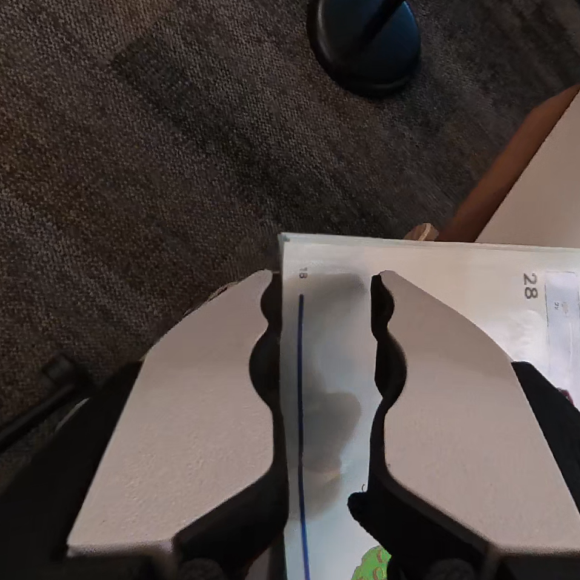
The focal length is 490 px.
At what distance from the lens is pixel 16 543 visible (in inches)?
2.57

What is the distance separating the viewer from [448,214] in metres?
1.017

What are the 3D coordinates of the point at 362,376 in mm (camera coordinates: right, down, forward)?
(24, 27, 146)

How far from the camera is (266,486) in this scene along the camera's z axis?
0.071 meters

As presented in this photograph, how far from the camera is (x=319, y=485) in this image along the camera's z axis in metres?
0.140

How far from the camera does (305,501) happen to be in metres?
0.138

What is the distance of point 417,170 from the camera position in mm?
1001

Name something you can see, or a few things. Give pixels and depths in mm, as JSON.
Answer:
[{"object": "booklet", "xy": [441, 268], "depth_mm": 157}]

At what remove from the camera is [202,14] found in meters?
0.890

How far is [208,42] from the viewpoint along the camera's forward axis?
889 millimetres
